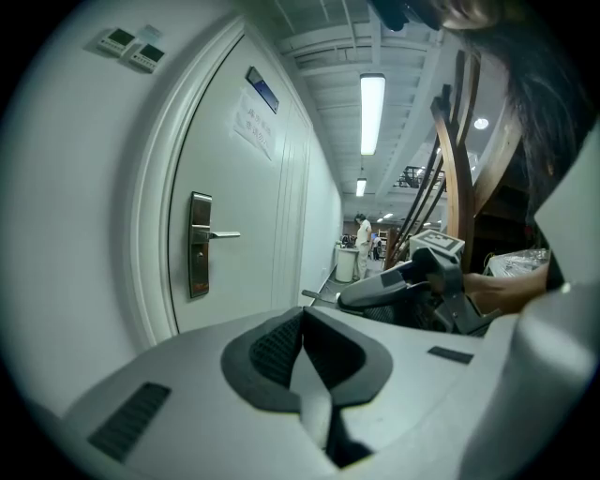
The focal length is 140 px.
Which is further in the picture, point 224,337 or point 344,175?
point 344,175

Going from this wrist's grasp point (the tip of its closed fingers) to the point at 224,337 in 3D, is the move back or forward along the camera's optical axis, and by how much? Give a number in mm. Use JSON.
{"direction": "back", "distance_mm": 49}

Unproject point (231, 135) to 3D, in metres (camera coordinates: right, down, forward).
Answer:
(-0.265, -0.395, 0.432)

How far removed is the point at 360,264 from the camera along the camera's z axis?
115.58 inches

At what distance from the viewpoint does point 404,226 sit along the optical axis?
1896 millimetres

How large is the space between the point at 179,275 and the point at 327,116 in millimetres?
2130

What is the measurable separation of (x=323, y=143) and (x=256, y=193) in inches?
63.31

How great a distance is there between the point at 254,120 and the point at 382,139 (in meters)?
2.072

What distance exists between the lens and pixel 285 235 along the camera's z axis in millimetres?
939

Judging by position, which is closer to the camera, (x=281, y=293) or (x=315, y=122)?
(x=281, y=293)

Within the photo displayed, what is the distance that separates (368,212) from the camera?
13.514ft

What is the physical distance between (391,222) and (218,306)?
4922 millimetres

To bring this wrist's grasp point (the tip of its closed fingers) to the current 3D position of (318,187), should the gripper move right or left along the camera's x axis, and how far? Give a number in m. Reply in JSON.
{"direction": "right", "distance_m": 0.197}

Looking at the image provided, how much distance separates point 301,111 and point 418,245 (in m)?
1.299

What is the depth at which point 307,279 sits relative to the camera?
5.197ft

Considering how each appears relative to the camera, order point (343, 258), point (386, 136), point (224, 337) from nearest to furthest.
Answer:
1. point (224, 337)
2. point (386, 136)
3. point (343, 258)

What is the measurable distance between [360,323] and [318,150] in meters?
1.800

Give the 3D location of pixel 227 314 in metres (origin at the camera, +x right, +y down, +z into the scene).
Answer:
(-0.305, 0.311, 0.507)

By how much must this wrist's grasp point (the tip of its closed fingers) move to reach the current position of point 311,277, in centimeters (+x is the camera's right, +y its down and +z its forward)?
(12.7, 42.4, 164.9)

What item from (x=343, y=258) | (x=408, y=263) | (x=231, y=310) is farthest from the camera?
(x=343, y=258)

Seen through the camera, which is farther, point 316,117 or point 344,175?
point 344,175

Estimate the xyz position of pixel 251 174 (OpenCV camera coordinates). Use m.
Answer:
(-0.218, -0.288, 0.576)

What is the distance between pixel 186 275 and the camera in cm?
35.1

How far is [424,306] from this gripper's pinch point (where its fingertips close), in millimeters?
136

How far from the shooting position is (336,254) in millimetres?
3647

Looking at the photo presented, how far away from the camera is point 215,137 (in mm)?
375

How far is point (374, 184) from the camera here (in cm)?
331.0
